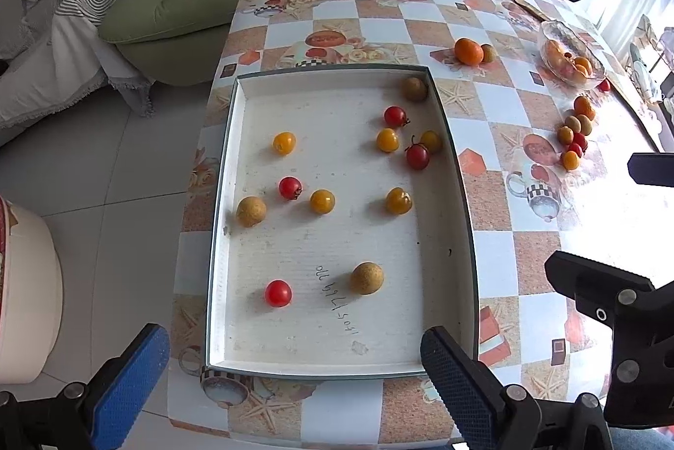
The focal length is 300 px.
> Is the brown fruit @ <366, 278> too wide to fit in the gripper, which opens to 5.7 centimetres? Write 1 for yes and 0 for no.
0
> Which vertical direction in the frame gets the red tomato @ <278, 293> over to the white tray @ <458, 178>?
up
> Moving the red tomato @ <278, 293> toward the white tray @ <458, 178>: is that a move to the left or to the right in this view?
right
> i want the red tomato @ <278, 293> where the brown fruit @ <366, 278> is. how far left/right, up/down and forward/back in camera terms? Measure in centimeters.
right: 6.6 centimetres, then up: 1.3 centimetres, then back: 1.4 centimetres
